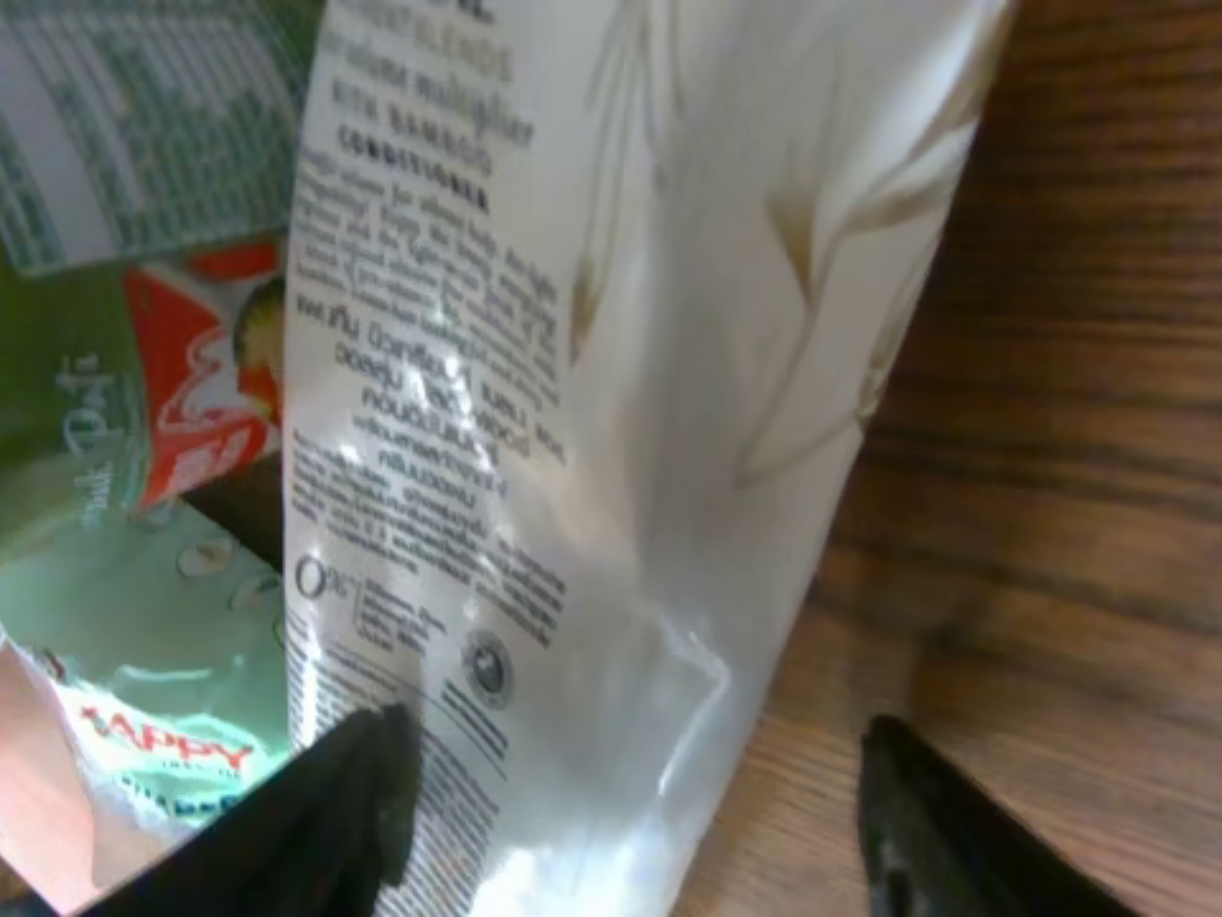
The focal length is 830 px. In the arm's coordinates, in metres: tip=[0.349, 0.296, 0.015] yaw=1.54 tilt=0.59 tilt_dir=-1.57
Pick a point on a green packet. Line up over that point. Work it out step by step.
Green packet: at (141, 610)
Going straight down, the gripper lands at: (614, 758)
Gap right in the image ≈ -0.099 m
Gap up in the image ≈ -0.017 m, ignoring height (the point only appears above the landing spot because of the viewpoint)
Image right, in the arm's axes = (cos(yaw), sin(yaw)) = (cos(1.54), sin(1.54)) = (0.031, 1.000)
Image up, in the arm's axes = (-sin(yaw), cos(yaw)) = (-1.000, 0.031)
Move = gap right × image right + gap up × image up = -0.099 × (0.031, 1.000) + (-0.017) × (-1.000, 0.031) = (0.014, -0.100) m
Target = tip + move = (0.349, 0.296) + (0.014, -0.100) = (0.363, 0.196) m
Length of the move = √(0.014² + (-0.100)²) = 0.101 m
Already lined up (within 0.02 m)? 0.101 ≥ 0.02, so no
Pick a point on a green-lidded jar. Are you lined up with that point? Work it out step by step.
Green-lidded jar: at (54, 138)
Going straight down, the gripper lands at: (614, 758)
Gap right in the image ≈ -0.043 m
Gap up in the image ≈ 0.066 m
Image right, in the arm's axes = (cos(yaw), sin(yaw)) = (cos(1.54), sin(1.54)) = (0.031, 1.000)
Image up, in the arm's axes = (-sin(yaw), cos(yaw)) = (-1.000, 0.031)
Move = gap right × image right + gap up × image up = -0.043 × (0.031, 1.000) + 0.066 × (-1.000, 0.031) = (-0.067, -0.041) m
Target = tip + move = (0.349, 0.296) + (-0.067, -0.041) = (0.282, 0.255) m
Length of the move = √((-0.067)² + (-0.041)²) = 0.079 m
Lined up (within 0.02 m)? 0.079 ≥ 0.02, so no
